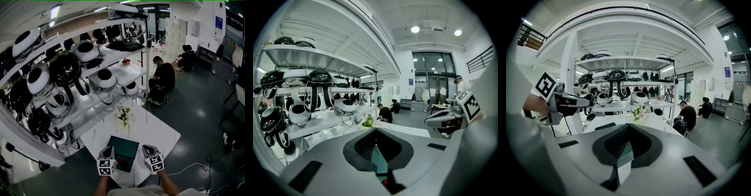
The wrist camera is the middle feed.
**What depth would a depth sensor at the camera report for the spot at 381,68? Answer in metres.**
3.25 m

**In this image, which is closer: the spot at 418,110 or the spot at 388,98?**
the spot at 418,110

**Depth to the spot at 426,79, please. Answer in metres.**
3.33 m

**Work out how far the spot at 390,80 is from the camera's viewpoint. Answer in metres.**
4.45 m

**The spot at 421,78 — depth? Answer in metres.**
3.54 m

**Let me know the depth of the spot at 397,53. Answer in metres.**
3.94 m

